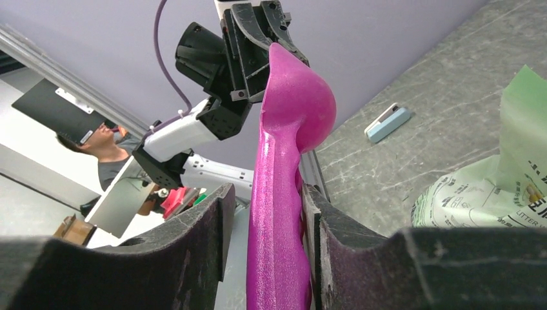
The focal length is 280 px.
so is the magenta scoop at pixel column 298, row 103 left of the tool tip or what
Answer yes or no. no
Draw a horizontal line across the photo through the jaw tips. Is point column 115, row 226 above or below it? Point column 115, row 226 appears below the jaw tips in the photo.
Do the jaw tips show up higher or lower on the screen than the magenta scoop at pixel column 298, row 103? In the picture, the jaw tips appear lower than the magenta scoop at pixel column 298, row 103.
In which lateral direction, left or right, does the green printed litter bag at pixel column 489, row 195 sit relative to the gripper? That's right.
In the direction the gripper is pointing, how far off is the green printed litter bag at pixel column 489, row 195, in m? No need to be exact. 0.08 m more.
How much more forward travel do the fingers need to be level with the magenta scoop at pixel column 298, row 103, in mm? About 44 mm, forward only.
